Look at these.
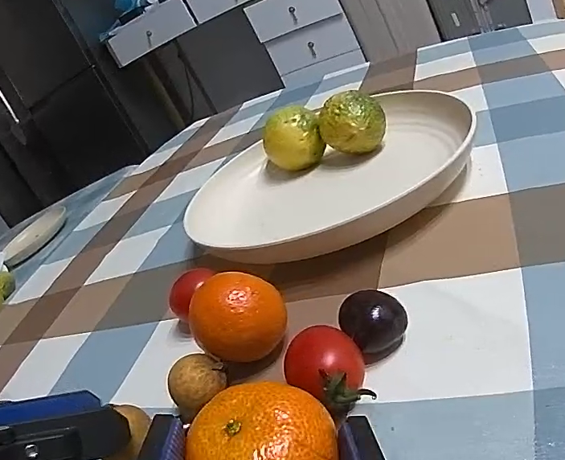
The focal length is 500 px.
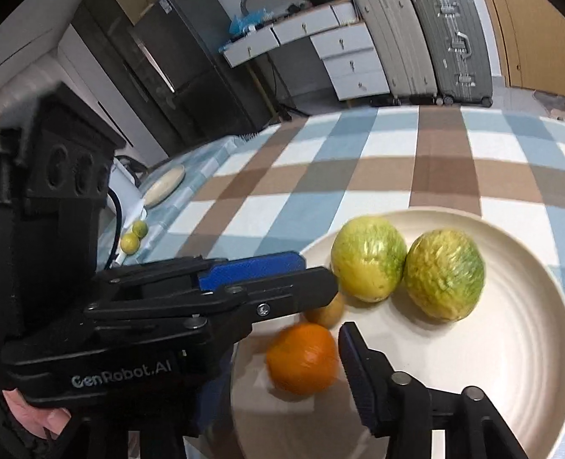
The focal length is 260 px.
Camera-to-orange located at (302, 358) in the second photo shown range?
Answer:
13.3 centimeters
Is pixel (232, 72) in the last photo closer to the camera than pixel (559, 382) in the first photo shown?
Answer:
no
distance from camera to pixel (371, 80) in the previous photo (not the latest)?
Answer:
63.3 centimeters
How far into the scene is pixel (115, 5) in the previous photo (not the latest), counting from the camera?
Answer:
284.5 centimeters
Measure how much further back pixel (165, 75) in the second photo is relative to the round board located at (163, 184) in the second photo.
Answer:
143.3 centimeters
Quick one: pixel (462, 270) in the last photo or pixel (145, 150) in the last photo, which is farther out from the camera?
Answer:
pixel (145, 150) in the last photo
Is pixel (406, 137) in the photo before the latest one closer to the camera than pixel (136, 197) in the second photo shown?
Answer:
yes
